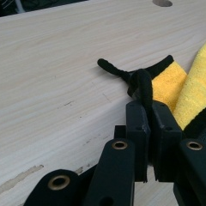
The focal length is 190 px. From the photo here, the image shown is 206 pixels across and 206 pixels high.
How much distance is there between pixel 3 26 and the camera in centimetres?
35.7

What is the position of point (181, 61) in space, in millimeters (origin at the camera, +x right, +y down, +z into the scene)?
(128, -68, 289)

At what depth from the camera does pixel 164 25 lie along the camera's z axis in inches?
14.34

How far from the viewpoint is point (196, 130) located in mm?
177

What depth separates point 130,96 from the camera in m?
0.242

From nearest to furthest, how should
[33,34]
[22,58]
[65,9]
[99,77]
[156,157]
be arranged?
[156,157] < [99,77] < [22,58] < [33,34] < [65,9]

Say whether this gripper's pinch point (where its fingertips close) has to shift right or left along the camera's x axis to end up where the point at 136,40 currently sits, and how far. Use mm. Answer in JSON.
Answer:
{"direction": "right", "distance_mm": 34}

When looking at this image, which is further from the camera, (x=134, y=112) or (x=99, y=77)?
(x=99, y=77)

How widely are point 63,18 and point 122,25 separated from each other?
115 mm

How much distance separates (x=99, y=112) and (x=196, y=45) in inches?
9.01

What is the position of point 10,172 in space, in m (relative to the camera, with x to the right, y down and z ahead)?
(-0.084, 0.065, 0.185)

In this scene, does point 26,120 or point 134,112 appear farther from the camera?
point 26,120

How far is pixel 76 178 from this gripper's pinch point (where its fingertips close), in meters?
0.063

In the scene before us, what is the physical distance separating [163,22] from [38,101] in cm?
29.2

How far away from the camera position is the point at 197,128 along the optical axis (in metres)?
0.178

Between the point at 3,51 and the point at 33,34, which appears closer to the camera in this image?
the point at 3,51

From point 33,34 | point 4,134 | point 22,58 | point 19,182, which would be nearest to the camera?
point 19,182

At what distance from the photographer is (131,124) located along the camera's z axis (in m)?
0.084

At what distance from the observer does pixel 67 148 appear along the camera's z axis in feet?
0.652

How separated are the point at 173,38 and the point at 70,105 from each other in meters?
0.232

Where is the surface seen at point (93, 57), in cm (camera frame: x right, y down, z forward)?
(-1.4, -7.0, 29.6)

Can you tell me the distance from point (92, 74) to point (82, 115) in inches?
2.87

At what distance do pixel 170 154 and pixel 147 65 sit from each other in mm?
224

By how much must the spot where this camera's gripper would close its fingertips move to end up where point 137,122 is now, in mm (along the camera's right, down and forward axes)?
(-9, 1, -26)

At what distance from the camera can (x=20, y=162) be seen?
191mm

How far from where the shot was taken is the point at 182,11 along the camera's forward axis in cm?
40.8

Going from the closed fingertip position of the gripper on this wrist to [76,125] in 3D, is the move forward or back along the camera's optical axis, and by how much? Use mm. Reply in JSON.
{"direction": "forward", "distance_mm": 105}
